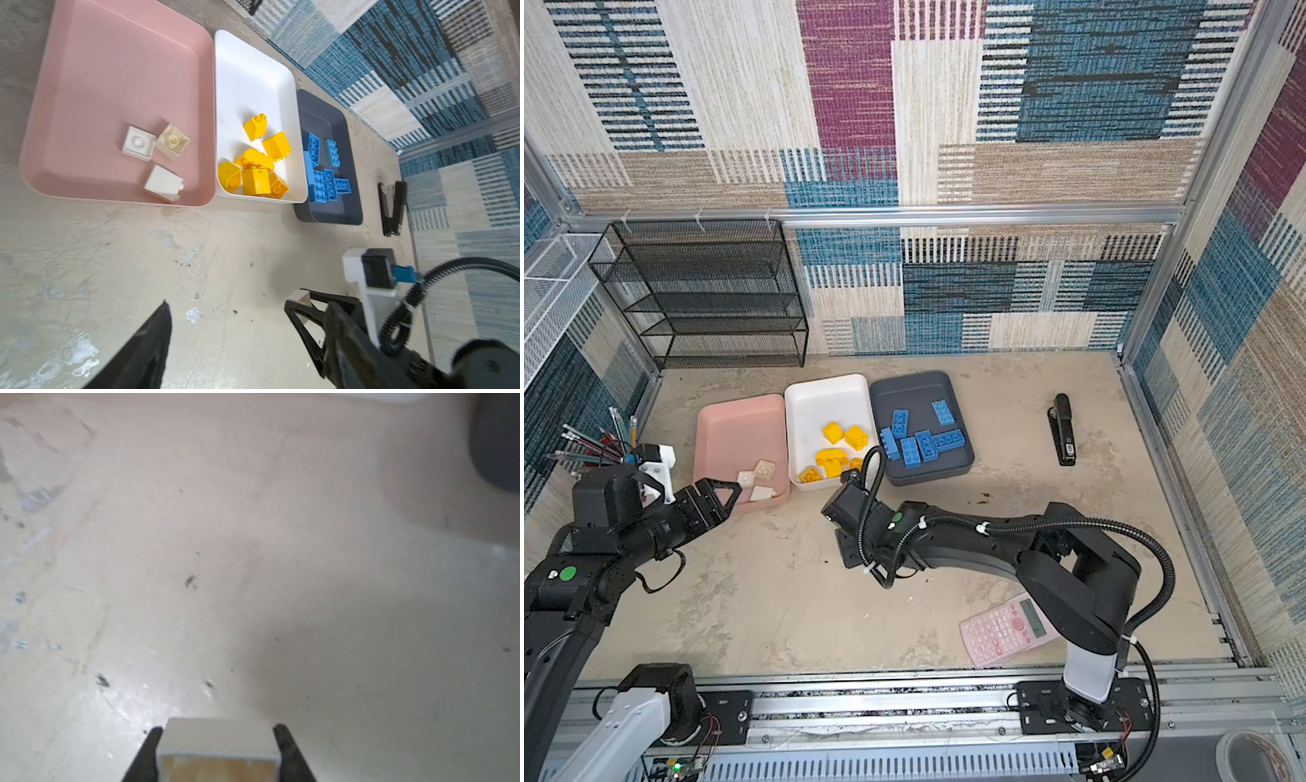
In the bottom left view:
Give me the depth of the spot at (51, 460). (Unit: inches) 5.9 inches
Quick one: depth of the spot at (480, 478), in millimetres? 148 millimetres
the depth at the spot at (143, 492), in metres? 0.149 metres
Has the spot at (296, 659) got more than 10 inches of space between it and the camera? no
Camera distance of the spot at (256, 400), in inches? 5.9 inches
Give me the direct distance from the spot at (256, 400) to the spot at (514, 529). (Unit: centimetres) 12.7 centimetres
